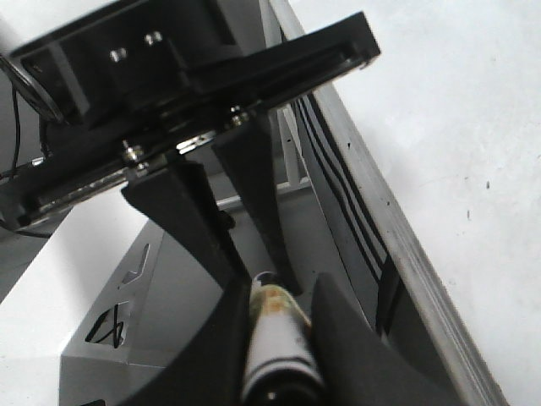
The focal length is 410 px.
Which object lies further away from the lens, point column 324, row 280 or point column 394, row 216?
point column 394, row 216
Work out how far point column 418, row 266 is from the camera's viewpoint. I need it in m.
0.251
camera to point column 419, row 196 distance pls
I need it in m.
0.262
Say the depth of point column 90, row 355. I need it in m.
0.462
